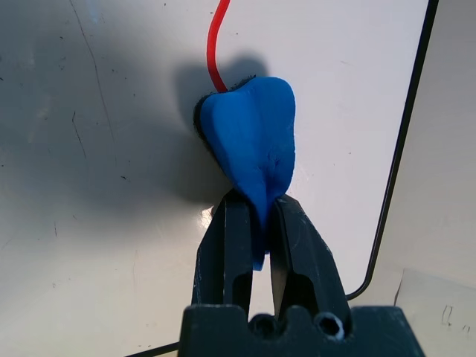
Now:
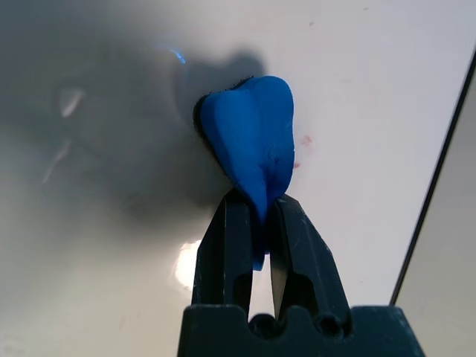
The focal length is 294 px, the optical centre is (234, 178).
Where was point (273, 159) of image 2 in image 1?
moved
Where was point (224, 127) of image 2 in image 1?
moved
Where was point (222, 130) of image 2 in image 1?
moved
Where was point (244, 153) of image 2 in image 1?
moved
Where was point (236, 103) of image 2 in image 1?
moved
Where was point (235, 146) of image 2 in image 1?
moved
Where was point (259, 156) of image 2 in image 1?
moved
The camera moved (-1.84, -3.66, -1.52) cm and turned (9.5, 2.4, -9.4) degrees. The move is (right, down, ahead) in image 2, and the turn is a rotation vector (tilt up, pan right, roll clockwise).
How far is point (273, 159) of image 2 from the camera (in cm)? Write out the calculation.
Match in image 1: it moved, so can't triangulate
Depth: about 11.1 cm
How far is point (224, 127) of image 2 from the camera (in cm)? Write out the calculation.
Match in image 1: it moved, so can't triangulate
Depth: about 10.2 cm
